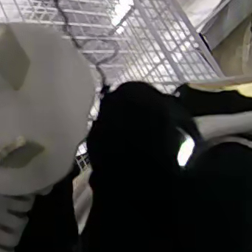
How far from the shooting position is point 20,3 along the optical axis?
40.8cm

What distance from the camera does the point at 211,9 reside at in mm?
656

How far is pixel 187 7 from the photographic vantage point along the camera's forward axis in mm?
610

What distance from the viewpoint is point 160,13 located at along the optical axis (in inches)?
18.45

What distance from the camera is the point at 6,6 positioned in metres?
0.401

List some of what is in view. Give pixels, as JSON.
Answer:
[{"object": "white mesh drawer", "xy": [41, 4]}]

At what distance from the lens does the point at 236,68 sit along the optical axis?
105.6 cm
